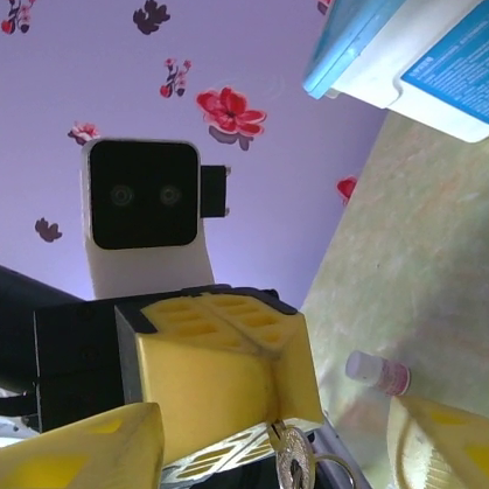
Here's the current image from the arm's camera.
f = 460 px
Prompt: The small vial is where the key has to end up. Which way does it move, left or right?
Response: Right

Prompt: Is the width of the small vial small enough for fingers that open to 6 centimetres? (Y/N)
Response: Y

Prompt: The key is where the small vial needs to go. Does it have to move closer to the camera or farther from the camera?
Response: Closer

